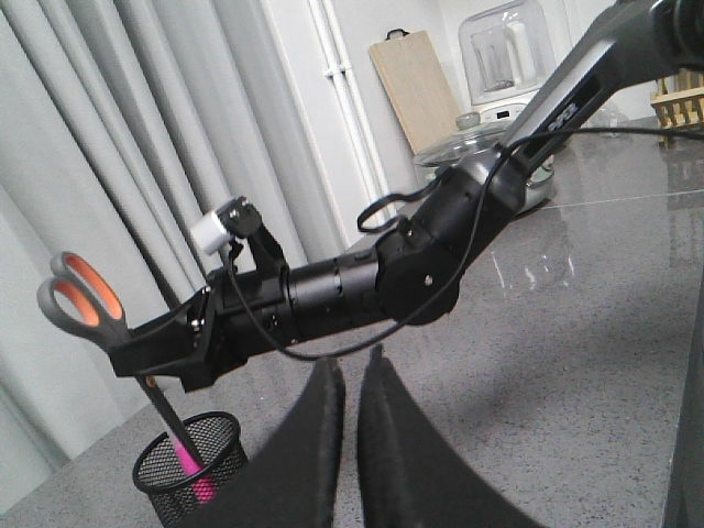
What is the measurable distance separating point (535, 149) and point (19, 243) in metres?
0.58

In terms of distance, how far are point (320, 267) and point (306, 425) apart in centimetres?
31.2

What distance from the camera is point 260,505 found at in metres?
0.06

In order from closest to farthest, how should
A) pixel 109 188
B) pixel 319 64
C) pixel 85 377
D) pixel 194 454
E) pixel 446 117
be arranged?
pixel 194 454
pixel 85 377
pixel 109 188
pixel 319 64
pixel 446 117

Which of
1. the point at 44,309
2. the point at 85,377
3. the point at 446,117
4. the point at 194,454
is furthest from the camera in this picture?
the point at 446,117

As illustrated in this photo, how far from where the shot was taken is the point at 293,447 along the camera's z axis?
78mm

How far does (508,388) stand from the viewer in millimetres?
539

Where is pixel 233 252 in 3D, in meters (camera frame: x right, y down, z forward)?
(-0.083, 0.007, 0.377)

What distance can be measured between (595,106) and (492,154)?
7.0 cm

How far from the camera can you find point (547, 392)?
51.7cm

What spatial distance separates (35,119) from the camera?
69.1 centimetres

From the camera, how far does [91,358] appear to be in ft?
2.29

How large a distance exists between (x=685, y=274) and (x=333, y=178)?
652 millimetres

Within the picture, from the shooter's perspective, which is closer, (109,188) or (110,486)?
(110,486)

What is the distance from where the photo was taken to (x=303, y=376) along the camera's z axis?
69.4cm

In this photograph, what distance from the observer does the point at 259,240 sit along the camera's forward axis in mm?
378

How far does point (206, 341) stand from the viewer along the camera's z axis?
0.36m

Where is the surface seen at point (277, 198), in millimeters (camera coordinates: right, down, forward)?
(-136, -79, 983)

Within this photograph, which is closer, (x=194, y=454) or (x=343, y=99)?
(x=194, y=454)

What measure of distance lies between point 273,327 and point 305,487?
0.32 meters

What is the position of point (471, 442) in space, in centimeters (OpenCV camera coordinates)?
(10.5, 17.8, 48.5)

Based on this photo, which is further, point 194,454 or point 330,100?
point 330,100

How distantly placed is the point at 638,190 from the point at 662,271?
296 millimetres
